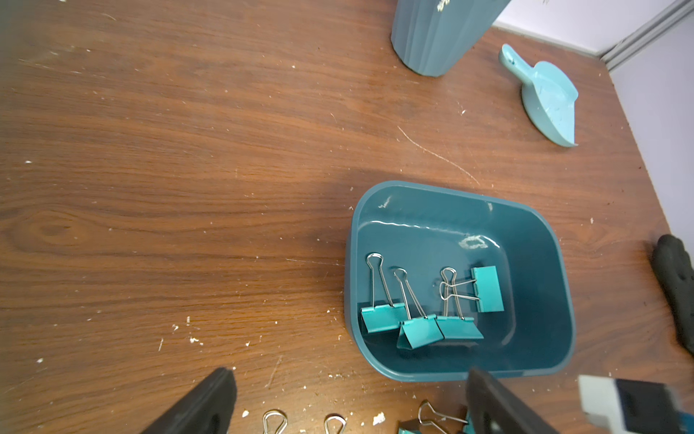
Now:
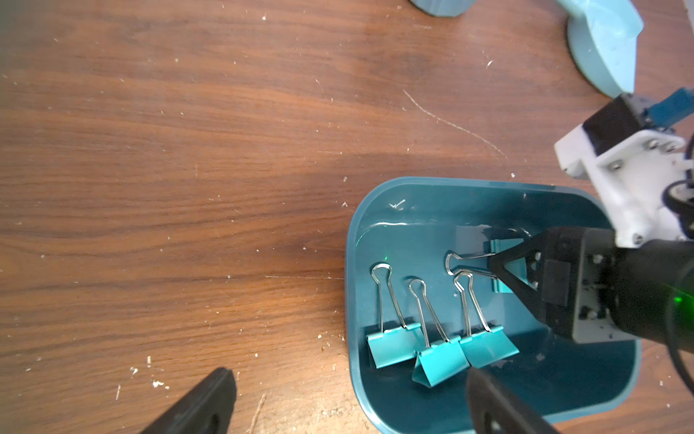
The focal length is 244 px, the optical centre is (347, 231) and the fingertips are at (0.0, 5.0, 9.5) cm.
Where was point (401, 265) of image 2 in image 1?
[389, 256]
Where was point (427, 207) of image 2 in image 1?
[412, 211]
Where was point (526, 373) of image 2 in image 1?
[491, 354]
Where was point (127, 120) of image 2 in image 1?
[186, 131]
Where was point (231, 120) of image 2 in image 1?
[265, 138]
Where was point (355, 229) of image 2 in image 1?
[356, 222]
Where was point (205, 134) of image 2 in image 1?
[245, 147]
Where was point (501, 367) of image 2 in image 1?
[470, 347]
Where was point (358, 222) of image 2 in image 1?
[358, 216]
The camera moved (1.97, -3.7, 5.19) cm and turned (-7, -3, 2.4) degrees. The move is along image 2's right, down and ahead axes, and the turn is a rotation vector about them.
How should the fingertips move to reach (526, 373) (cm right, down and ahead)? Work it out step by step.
In image 1: (491, 354)
Lens distortion: small
With the camera's turn undone = (491, 354) rotated by (7, 3, -2.4) degrees = (505, 316)
Disparity in y = 316 - 373 = -57 px
Pixels from centre = 316 - 231 = 85 px
Depth = (focal length * move down - pixels from centre * move ahead) / disparity = (244 * (-3.7) - 85 * 5.19) / (-57) = (-902.8 - 441.15) / (-57) = -1343.95 / (-57) = 23.6 cm
Right of the camera: about 17.5 cm
Down from the camera: about 12.9 cm
Offset = (right, down, depth) - fingertips = (17.5, 12.9, 23.6) - (0.0, 5.0, 9.5) = (17.5, 7.9, 14.1) cm
Between the fingers? no
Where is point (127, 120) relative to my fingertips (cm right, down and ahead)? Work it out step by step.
In image 1: (186, 131)
Lens distortion: small
With the camera's turn undone = (186, 131) rotated by (7, 3, -2.4) degrees = (191, 105)
Disparity in x = 191 - 127 = 64 px
Pixels from centre = 191 - 347 = -156 px
Depth = (focal length * move right - pixels from centre * move ahead) / disparity = (244 * 1.97 - (-156) * 5.19) / 64 = (480.68 - (-809.64)) / 64 = 1290.32 / 64 = 20.2 cm
Right of the camera: about -18.2 cm
Down from the camera: about -8.7 cm
Offset = (right, down, depth) - fingertips = (-18.2, -8.7, 20.2) - (0.0, 5.0, 9.5) = (-18.2, -13.7, 10.7) cm
Between the fingers? no
